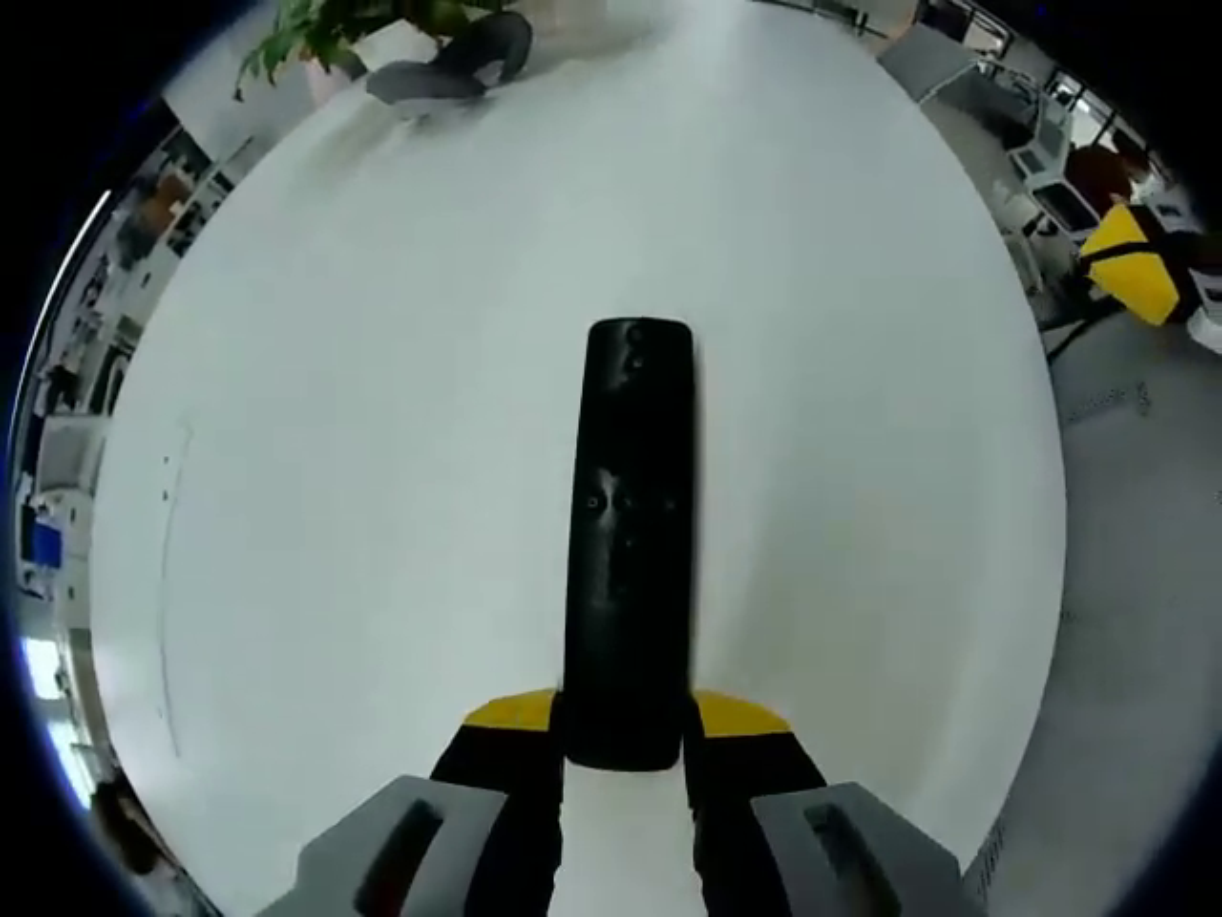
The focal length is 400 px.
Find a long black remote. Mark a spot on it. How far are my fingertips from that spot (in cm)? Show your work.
Where the fingertips would meet: pixel (623, 645), depth ≈ 12.4 cm
Long black remote: pixel (625, 696), depth ≈ 10.5 cm
Ahead = object depth - fingertip depth = 10.5 - 12.4 = -1.9 cm
Right of the fingertips ≈ 0.1 cm
Down from the fingertips ≈ 0.9 cm
Distance = √(ahead² + right² + down²) = √((-1.9)² + 0.1² + 0.9²) = 2.1 cm
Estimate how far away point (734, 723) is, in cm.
8.1
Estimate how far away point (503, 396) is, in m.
0.15
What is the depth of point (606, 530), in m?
0.12
